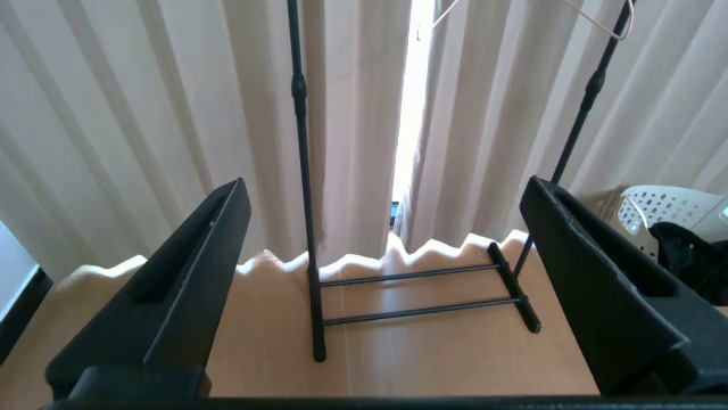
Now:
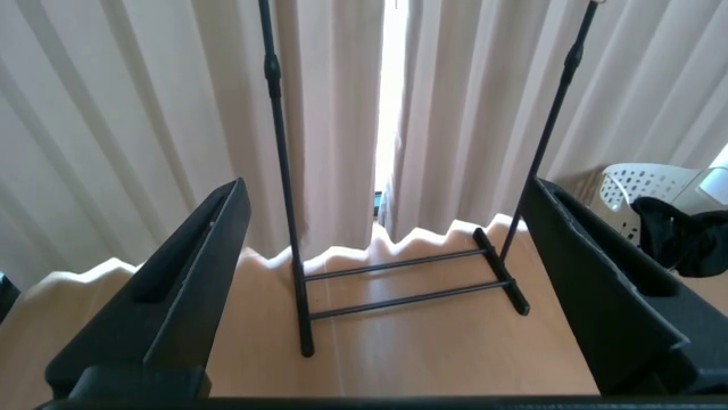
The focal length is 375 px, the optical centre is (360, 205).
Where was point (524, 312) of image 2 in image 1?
[536, 330]
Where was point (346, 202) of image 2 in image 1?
[363, 212]
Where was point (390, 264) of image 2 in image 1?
[404, 275]
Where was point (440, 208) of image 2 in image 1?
[456, 222]
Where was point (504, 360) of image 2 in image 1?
[513, 377]
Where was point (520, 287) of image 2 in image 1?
[532, 305]
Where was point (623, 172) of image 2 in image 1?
[644, 194]
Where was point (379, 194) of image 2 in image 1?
[396, 204]
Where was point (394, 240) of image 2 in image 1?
[408, 251]
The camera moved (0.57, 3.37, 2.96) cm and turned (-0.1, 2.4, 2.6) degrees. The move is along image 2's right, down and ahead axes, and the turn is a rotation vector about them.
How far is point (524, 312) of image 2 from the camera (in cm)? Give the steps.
Same point in image 1: (536, 330)
Lens distortion: small
With the camera's turn undone = (536, 330) rotated by (0.1, -2.4, -2.6) degrees = (522, 319)
Parallax in y = 319 - 312 = 7 px, too small to triangulate
Depth ≈ 128.5 cm
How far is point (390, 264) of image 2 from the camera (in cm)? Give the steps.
Same point in image 1: (404, 275)
Lens distortion: small
With the camera's turn undone = (404, 275) rotated by (0.1, -2.4, -2.6) degrees = (391, 272)
Parallax in y = 272 - 264 = 8 px, too small to triangulate
Depth ≈ 144.5 cm
